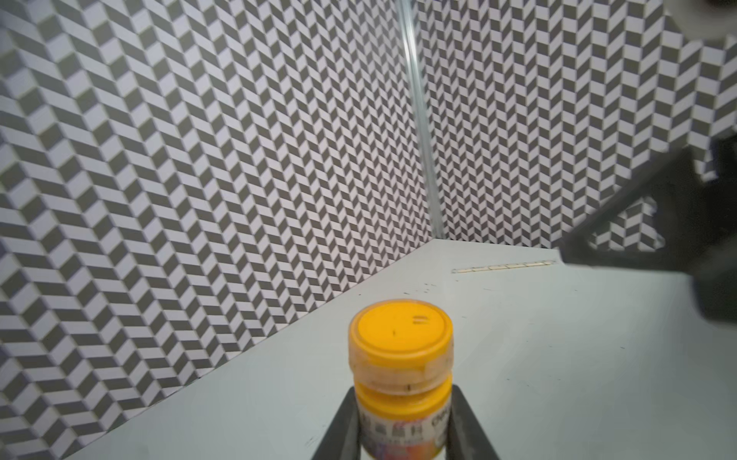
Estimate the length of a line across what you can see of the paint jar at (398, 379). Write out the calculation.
Actual span: about 3.0 cm
Opposite edges: (354, 379), (451, 379)
Span in pixels = 451 - 354 = 97 px
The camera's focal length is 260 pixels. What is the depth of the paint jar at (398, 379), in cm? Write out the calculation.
Depth = focal length * actual span / span in pixels = 260 * 3.0 / 97 = 8.0 cm
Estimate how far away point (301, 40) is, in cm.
52.4
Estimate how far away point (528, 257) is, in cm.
58.8
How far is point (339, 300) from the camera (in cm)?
59.0
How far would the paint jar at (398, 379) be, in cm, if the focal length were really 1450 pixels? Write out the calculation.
Depth = focal length * actual span / span in pixels = 1450 * 3.0 / 97 = 44.8 cm
